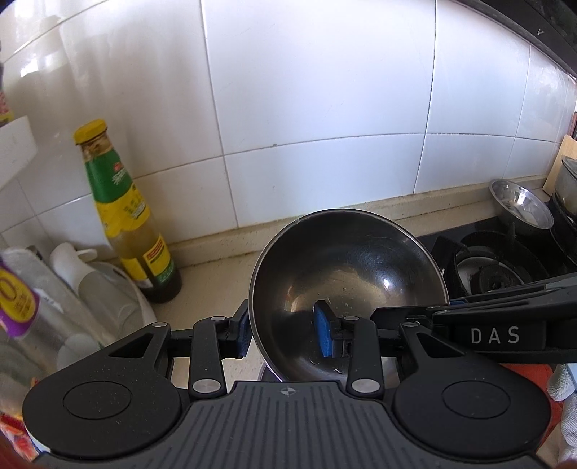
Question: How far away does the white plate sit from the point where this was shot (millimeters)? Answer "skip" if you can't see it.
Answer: skip

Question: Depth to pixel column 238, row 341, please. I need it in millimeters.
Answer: roughly 101 mm

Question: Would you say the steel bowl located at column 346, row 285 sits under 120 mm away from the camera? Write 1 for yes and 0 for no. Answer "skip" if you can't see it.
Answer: 0

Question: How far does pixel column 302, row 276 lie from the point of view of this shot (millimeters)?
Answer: roughly 161 mm

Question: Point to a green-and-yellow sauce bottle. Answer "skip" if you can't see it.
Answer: column 126, row 220

